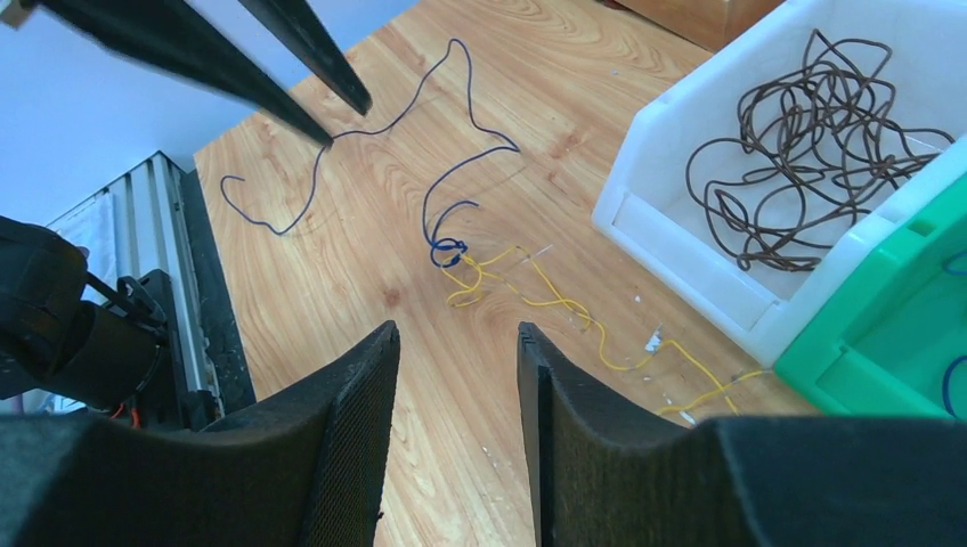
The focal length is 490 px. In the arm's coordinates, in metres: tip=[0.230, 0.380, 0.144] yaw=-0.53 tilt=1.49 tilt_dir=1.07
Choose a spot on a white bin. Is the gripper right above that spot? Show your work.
White bin: pixel (760, 302)
Where the gripper would land: (546, 450)
Error right in the picture ≈ 0.108 m
Error up in the picture ≈ 0.043 m
Picture right, in the arm's axes = (cos(yaw), sin(yaw)) = (cos(-0.53), sin(-0.53)) = (0.863, -0.506)
Picture up, in the arm's axes = (-sin(yaw), cos(yaw)) = (0.506, 0.863)
Move = error right × picture right + error up × picture up = 0.108 × (0.863, -0.506) + 0.043 × (0.506, 0.863) = (0.115, -0.018) m
Goal = tip + move = (0.230, 0.380) + (0.115, -0.018) = (0.345, 0.362) m
Distance to move = √(0.115² + (-0.018)²) = 0.116 m
Lined up (within 0.02 m)? 0.116 ≥ 0.02, so no
